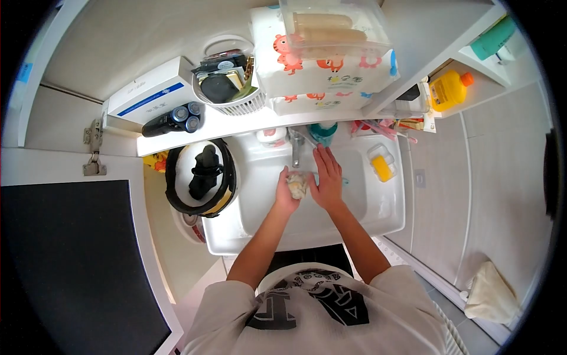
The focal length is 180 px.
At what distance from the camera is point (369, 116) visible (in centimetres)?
29.3

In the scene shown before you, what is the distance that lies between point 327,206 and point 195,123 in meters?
0.364

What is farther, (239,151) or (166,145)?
(239,151)

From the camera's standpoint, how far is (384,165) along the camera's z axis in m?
0.612

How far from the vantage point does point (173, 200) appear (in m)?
0.458

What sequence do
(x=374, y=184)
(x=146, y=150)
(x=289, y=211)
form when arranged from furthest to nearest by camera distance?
(x=374, y=184)
(x=289, y=211)
(x=146, y=150)

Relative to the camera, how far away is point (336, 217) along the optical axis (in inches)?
17.74

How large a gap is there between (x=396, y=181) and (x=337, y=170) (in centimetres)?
32.5

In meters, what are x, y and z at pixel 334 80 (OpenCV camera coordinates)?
(0.060, -0.101, 0.172)

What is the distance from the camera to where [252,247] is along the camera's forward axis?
0.440m

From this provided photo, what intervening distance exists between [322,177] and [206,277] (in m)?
1.041

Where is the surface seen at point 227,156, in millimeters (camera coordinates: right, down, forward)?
(-151, -49, 516)

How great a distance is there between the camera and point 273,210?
51.0cm

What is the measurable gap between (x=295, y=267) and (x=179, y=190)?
1.484 feet

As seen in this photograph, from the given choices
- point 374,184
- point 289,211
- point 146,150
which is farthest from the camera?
point 374,184

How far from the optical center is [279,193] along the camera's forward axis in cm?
53.4

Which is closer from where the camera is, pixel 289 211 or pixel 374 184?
pixel 289 211

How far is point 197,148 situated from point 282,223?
355mm

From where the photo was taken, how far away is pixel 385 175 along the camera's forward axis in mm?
611

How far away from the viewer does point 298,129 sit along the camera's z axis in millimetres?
483

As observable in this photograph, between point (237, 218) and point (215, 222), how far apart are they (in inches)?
3.59

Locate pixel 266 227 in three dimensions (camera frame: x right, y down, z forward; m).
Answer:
(-0.033, 0.147, 0.479)
